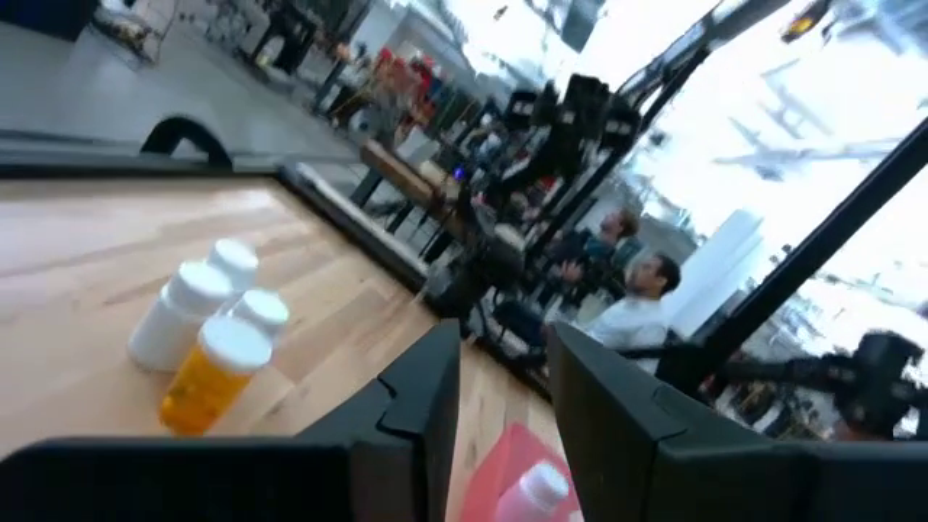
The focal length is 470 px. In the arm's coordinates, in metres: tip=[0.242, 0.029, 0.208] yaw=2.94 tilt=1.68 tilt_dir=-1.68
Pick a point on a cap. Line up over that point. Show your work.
Cap: pixel (197, 284)
Going straight down, the gripper lands: below the picture
Gap right in the picture ≈ -0.128 m
Gap up in the picture ≈ 0.194 m
Picture right, in the arm's axes = (cos(yaw), sin(yaw)) = (cos(2.94), sin(2.94)) = (-0.980, 0.200)
Picture up, in the arm's axes = (-sin(yaw), cos(yaw)) = (-0.200, -0.980)
Move = gap right × picture right + gap up × picture up = -0.128 × (-0.980, 0.200) + 0.194 × (-0.200, -0.980) = (0.087, -0.216) m
New position = tip + move = (0.242, 0.029) + (0.087, -0.216) = (0.329, -0.187) m
Distance to move = √(0.087² + (-0.216)²) = 0.233 m
Lined up before moving (within 0.02 m)? 0.233 ≥ 0.02, so no
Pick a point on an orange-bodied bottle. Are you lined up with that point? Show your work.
Orange-bodied bottle: pixel (229, 354)
Going straight down, the gripper lands: below the picture
Gap right in the picture ≈ -0.079 m
Gap up in the picture ≈ 0.161 m
Picture right, in the arm's axes = (cos(yaw), sin(yaw)) = (cos(2.94), sin(2.94)) = (-0.980, 0.200)
Picture up, in the arm's axes = (-sin(yaw), cos(yaw)) = (-0.200, -0.980)
Move = gap right × picture right + gap up × picture up = -0.079 × (-0.980, 0.200) + 0.161 × (-0.200, -0.980) = (0.045, -0.174) m
New position = tip + move = (0.242, 0.029) + (0.045, -0.174) = (0.287, -0.145) m
Distance to move = √(0.045² + (-0.174)²) = 0.180 m
Lined up (within 0.02 m)? 0.180 ≥ 0.02, so no
